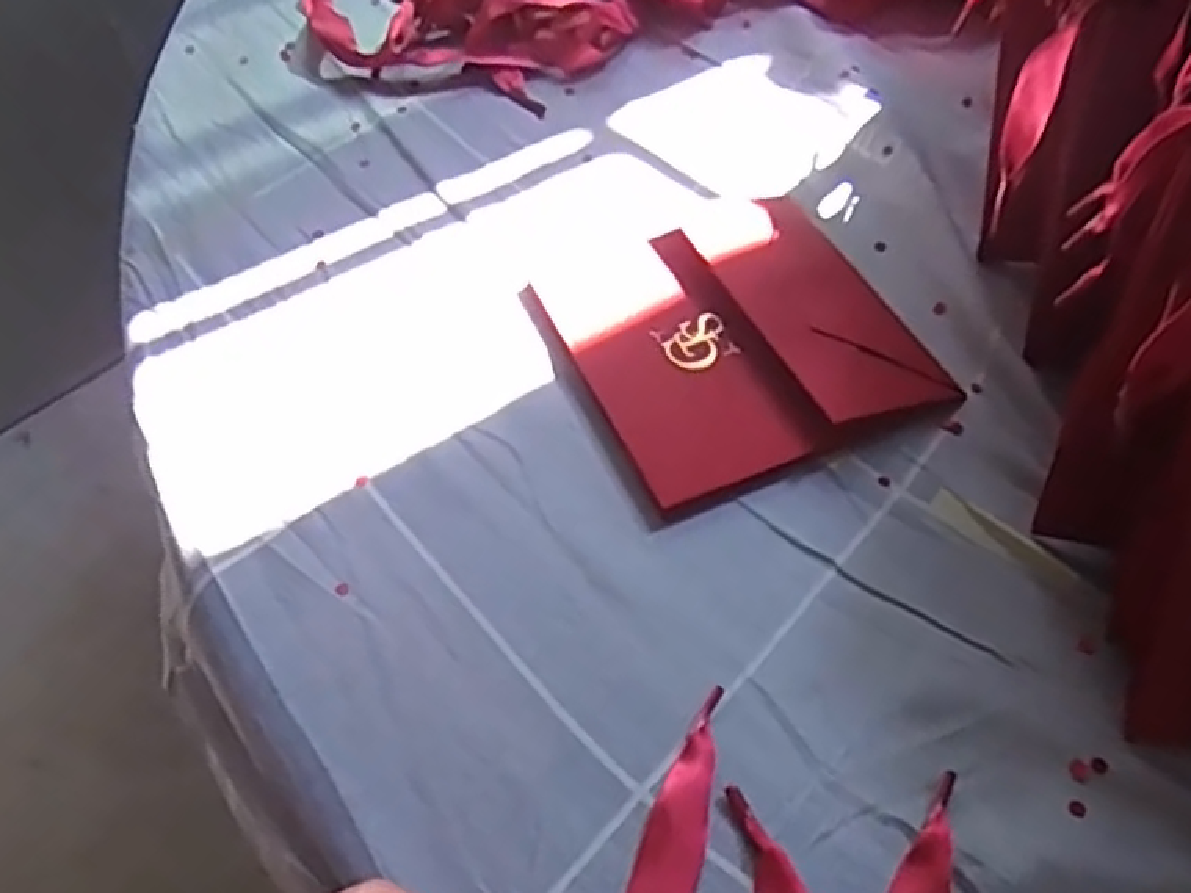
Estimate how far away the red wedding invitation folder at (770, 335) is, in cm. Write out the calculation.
Edges: (527, 289), (962, 398)
Actual size ≈ 18.7 cm
Apparent size = sqrt((962 - 527)^2 + (398 - 289)^2) = 448 px
Focal length ≈ 1000 px
Distance from the camera = focal length * actual size / apparent size = 1000 * 18.7 / 448 = 41.7 cm
